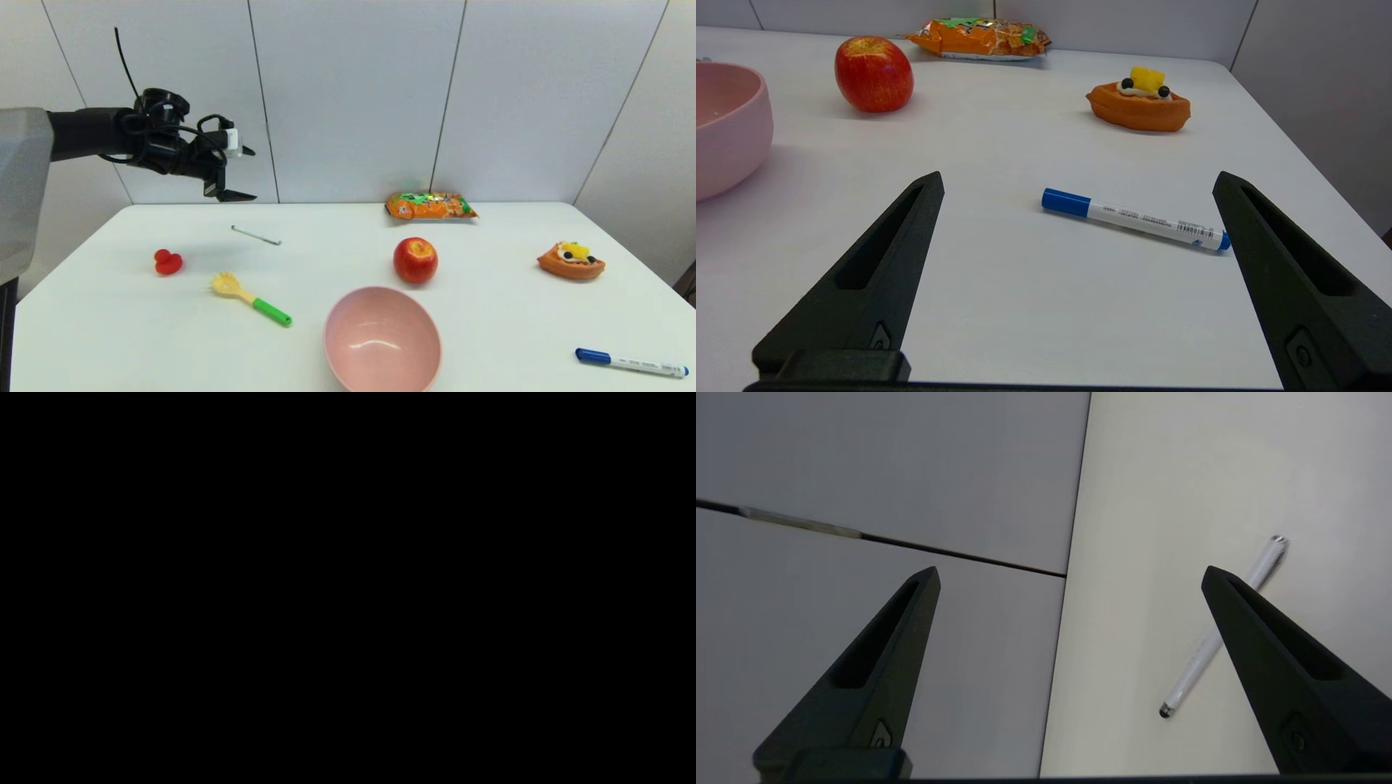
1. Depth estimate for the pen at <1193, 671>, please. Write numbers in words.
twenty-five centimetres
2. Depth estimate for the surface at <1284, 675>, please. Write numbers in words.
eight centimetres
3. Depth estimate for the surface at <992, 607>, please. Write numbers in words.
twenty-six centimetres
